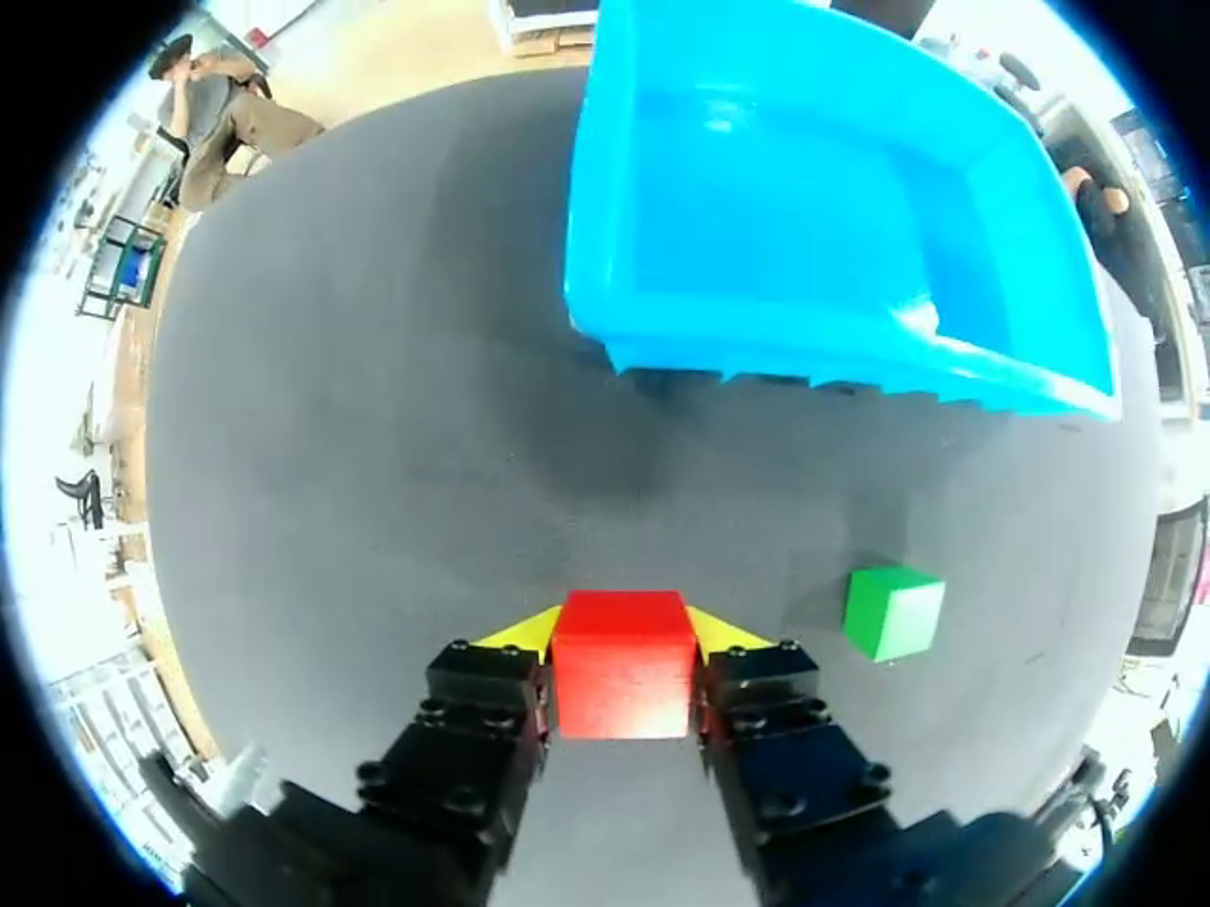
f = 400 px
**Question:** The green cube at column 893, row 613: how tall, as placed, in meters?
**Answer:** Roughly 0.029 metres.

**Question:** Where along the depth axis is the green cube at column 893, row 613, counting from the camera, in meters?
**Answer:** Roughly 0.108 metres.

